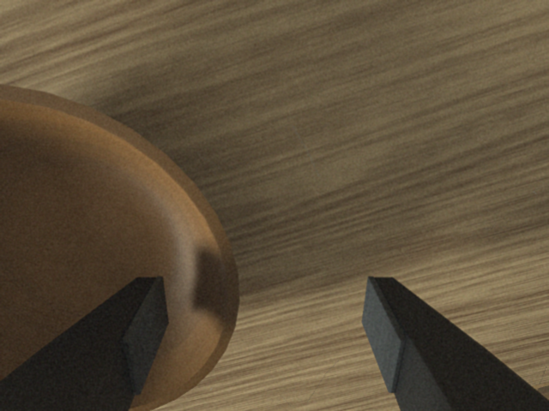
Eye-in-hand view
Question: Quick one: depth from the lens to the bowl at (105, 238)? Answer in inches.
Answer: 4.2 inches.

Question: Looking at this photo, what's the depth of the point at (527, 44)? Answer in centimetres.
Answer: 9.0 centimetres.

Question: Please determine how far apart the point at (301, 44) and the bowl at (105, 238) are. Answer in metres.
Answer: 0.083 metres.

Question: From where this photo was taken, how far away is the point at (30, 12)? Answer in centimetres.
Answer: 8.5 centimetres.

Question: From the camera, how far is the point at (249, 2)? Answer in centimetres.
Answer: 8.5 centimetres.

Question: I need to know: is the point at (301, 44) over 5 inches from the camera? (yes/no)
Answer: No.

